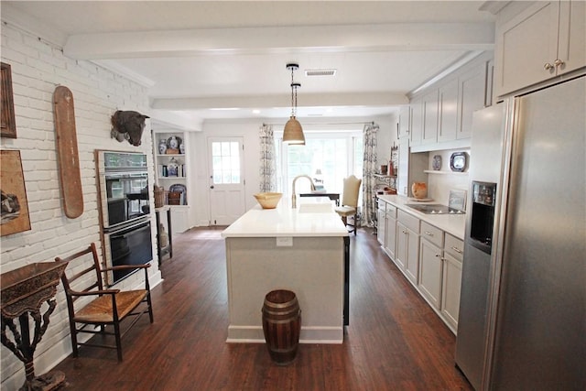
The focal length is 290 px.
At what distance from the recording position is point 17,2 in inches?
70.0

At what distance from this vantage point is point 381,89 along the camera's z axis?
3.89 metres

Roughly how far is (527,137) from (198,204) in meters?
6.16

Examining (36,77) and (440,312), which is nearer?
(36,77)

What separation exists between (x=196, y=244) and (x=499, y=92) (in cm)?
482

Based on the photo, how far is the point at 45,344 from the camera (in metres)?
2.06

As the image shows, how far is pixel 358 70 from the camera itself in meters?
3.07

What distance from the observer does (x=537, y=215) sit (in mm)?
1312

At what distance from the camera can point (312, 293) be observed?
236 cm

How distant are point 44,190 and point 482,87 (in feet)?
11.6

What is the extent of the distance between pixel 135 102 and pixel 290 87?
5.94 feet

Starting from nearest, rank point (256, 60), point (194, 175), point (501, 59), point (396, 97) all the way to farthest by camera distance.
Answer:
point (501, 59) → point (256, 60) → point (396, 97) → point (194, 175)

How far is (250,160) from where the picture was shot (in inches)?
251

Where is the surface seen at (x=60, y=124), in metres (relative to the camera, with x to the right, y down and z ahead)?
(-1.73, -0.52, 2.15)

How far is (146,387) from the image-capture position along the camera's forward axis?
6.23ft

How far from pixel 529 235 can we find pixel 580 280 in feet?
0.87

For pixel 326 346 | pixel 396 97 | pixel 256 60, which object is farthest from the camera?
pixel 396 97

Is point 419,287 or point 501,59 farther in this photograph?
point 419,287

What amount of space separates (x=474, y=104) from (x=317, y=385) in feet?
8.61

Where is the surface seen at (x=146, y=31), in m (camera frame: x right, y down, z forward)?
(-1.10, -1.23, 2.17)

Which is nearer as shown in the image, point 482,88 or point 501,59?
point 501,59

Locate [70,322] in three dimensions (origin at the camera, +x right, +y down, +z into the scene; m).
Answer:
(-1.66, 0.95, 2.15)

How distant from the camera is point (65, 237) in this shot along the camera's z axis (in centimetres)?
225
